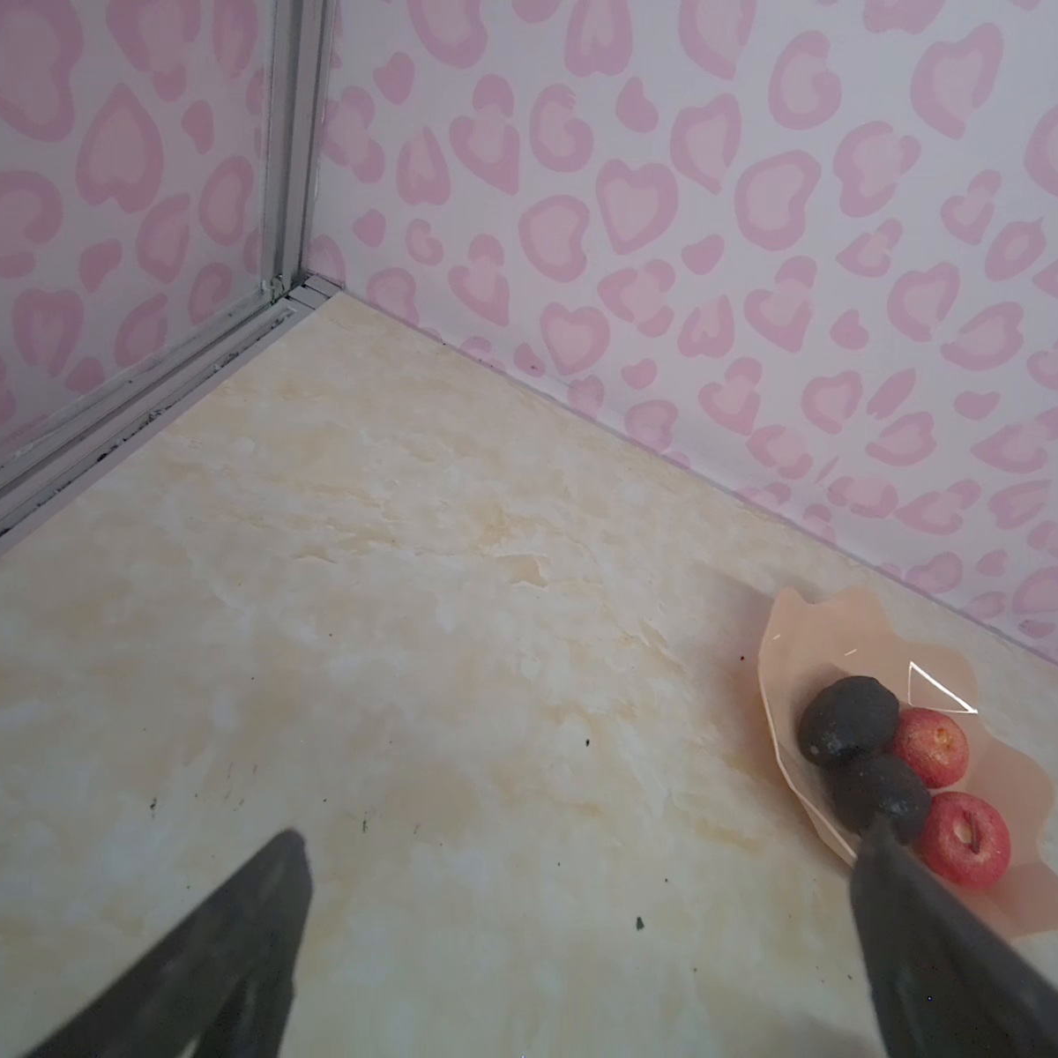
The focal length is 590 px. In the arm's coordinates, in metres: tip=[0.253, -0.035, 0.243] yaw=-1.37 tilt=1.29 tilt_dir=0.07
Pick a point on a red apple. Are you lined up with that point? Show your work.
Red apple: at (964, 846)
Spot straight below the gripper: below the image
Offset right in the image ≈ 0.358 m
Offset up in the image ≈ 0.107 m
Image right, in the arm's axes = (cos(yaw), sin(yaw)) = (cos(-1.37), sin(-1.37)) = (0.199, -0.980)
Image up, in the arm's axes = (-sin(yaw), cos(yaw)) = (0.980, 0.199)
Move = offset right * image right + offset up * image up = 0.358 * (0.199, -0.980) + 0.107 * (0.980, 0.199) = (0.176, -0.330) m
Target = tip + move = (0.253, -0.035) + (0.176, -0.330) = (0.429, -0.365) m
Length of the move = sqrt(0.176^2 + (-0.330)^2) = 0.374 m
Lined up (within 0.02 m)? 0.374 >= 0.02, so no
